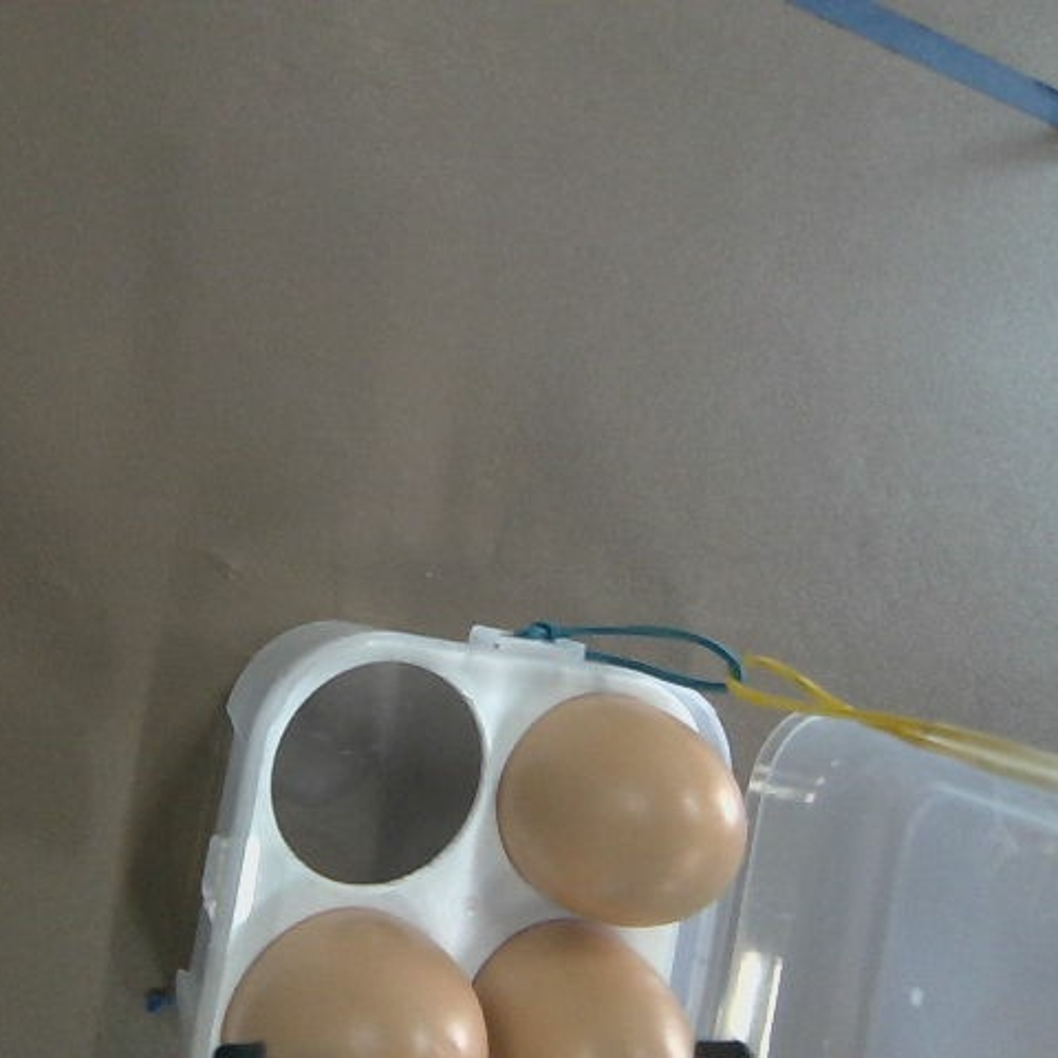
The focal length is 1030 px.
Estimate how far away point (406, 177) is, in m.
0.224
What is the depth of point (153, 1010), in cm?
21.0
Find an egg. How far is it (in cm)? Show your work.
Position in the image: (620, 814)
Endpoints: (521, 741), (724, 888)
Apparent span = √((724 − 521)² + (888 − 741)²) = 251 px
True span ≈ 4.6 cm
Depth = focal length × true span ÷ apparent span = 1030 × 4.6 ÷ 251 = 18.9 cm
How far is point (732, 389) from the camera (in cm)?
25.7
